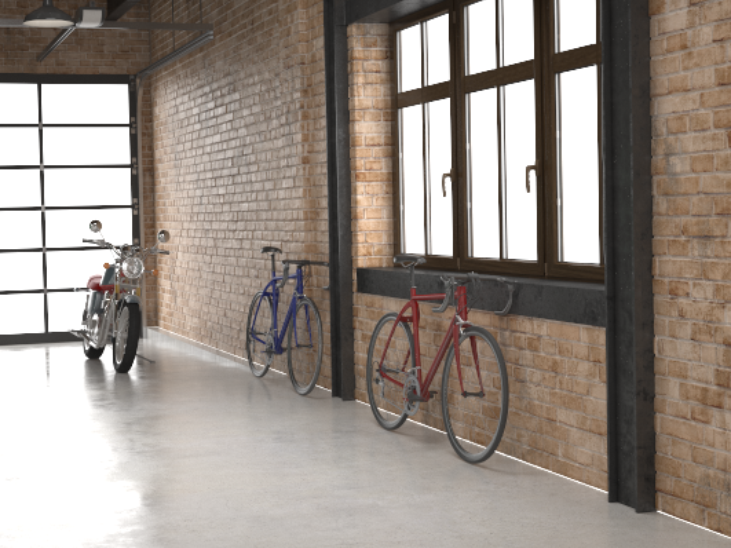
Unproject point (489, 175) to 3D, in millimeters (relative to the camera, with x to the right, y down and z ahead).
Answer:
(706, -567, 7090)

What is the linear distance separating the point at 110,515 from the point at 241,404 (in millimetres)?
3098

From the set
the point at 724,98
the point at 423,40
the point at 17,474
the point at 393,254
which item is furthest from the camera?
the point at 393,254

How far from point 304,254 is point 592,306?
12.5ft

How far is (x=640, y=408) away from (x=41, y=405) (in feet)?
15.1

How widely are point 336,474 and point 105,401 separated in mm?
2976

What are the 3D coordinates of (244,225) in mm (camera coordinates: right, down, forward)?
(-1072, -433, 10727)

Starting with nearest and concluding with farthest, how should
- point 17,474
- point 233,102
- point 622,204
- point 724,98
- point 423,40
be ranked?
point 724,98
point 622,204
point 17,474
point 423,40
point 233,102

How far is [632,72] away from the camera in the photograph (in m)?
5.15

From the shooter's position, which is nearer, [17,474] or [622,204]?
[622,204]

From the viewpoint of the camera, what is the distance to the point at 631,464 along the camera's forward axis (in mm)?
5334

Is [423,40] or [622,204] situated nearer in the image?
[622,204]

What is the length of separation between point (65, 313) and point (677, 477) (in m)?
9.96

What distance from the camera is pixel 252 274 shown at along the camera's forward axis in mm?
10563

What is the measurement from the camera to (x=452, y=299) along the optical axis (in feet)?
20.2

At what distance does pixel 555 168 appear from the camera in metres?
6.42

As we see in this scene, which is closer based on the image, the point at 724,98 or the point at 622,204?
the point at 724,98

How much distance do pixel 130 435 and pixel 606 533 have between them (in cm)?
322

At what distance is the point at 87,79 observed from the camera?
45.5 ft

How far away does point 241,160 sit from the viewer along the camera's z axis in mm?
10749

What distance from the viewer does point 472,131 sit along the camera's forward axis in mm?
7257

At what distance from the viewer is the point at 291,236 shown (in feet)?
30.8

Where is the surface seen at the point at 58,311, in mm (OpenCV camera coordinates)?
(-3543, 439, 13844)
